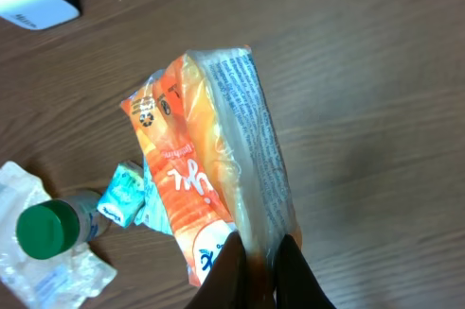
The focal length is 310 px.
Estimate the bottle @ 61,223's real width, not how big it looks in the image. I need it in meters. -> 0.061
